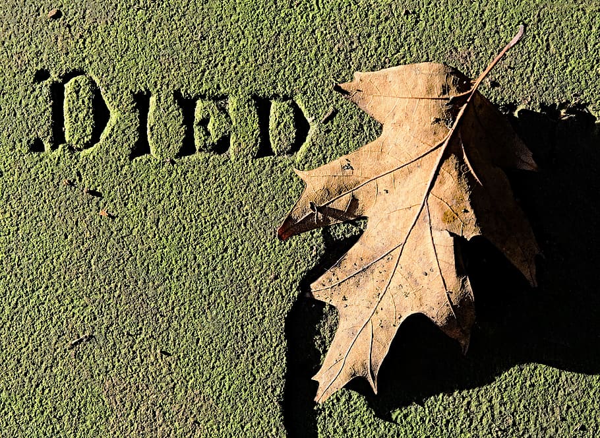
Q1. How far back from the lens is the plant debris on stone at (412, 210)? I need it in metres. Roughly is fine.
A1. 0.36 m.

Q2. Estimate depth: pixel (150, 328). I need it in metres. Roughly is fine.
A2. It's roughly 0.40 m from the lens.

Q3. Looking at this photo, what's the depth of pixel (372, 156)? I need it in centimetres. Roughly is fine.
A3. Around 37 cm.

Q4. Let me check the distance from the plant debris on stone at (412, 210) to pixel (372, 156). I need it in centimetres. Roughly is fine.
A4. Close to 3 cm.

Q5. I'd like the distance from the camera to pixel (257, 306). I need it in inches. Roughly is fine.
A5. Close to 16 in.

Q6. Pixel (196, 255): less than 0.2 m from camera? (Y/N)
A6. N

